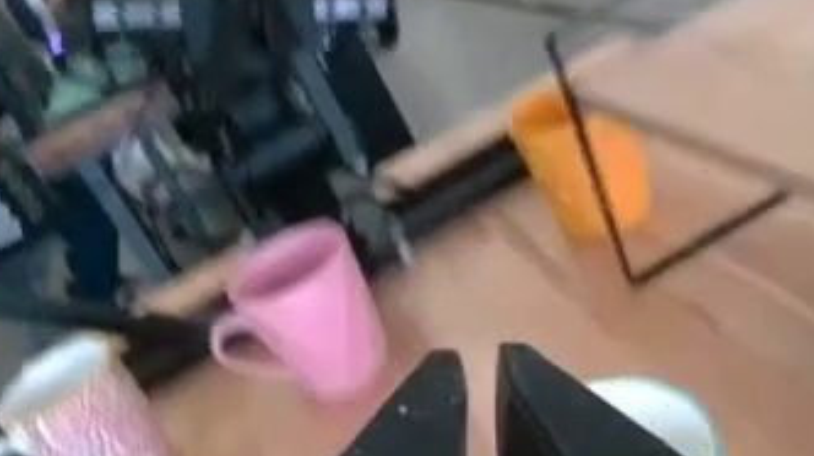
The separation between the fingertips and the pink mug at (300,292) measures 40.8 cm.
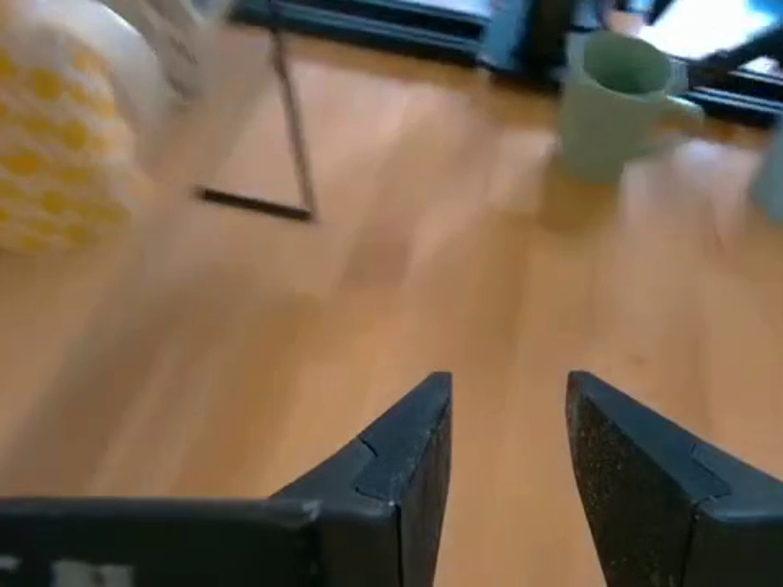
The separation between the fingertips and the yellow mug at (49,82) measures 18.0 cm.
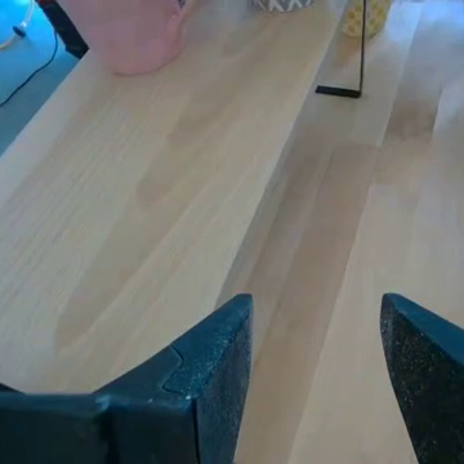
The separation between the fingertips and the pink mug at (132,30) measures 25.8 cm.
